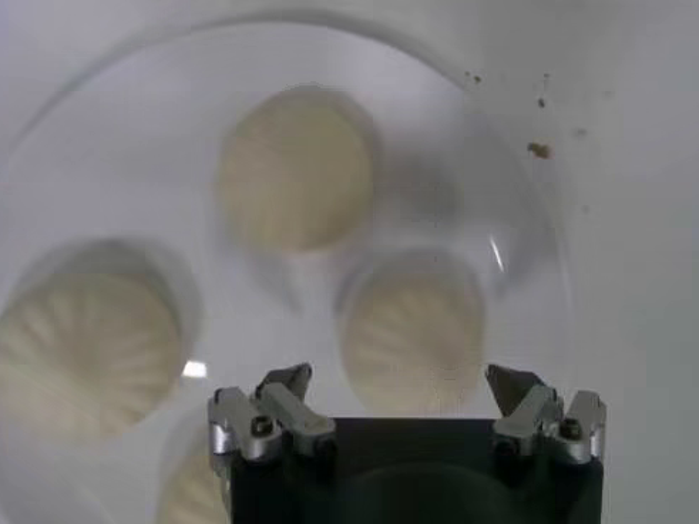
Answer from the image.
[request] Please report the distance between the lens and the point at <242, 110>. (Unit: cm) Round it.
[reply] It's 25 centimetres away.
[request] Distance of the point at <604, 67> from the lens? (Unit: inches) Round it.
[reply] Maybe 11 inches.
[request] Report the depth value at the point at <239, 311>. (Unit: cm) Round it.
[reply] Maybe 26 centimetres.
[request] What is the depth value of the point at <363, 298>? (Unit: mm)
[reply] Estimated at 272 millimetres.
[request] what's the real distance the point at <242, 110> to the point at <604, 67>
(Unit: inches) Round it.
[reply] Straight line: 9 inches.
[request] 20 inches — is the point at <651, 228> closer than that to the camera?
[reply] yes
